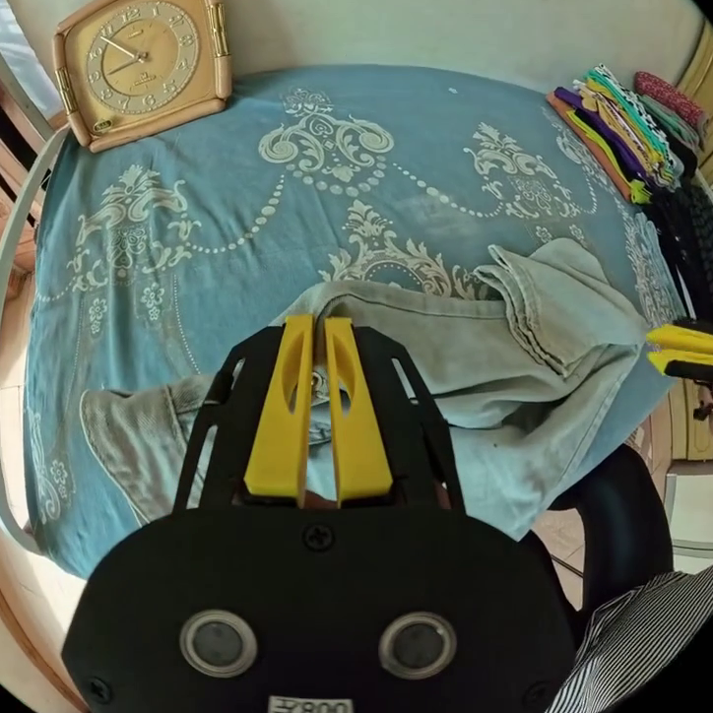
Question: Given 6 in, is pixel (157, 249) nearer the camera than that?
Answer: no

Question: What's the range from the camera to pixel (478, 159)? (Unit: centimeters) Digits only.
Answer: 52.5

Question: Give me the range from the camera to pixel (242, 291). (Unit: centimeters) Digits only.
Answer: 40.3

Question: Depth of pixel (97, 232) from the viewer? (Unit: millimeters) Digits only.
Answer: 373

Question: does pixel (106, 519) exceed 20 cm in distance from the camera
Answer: yes

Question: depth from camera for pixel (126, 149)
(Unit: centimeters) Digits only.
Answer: 41.2

